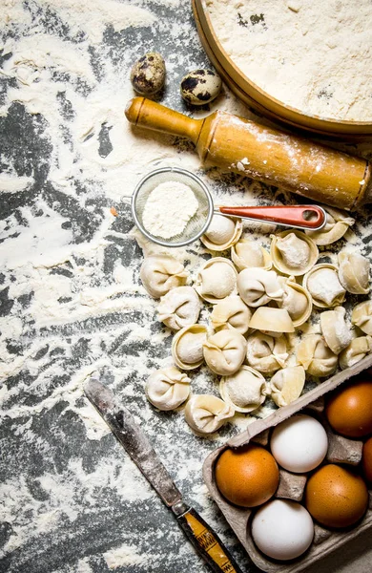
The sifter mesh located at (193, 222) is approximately 2.5 inches in width.
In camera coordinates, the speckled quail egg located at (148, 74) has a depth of 26.8 inches.
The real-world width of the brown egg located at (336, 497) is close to 1.7 inches.
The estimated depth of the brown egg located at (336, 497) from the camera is 24.5 inches.
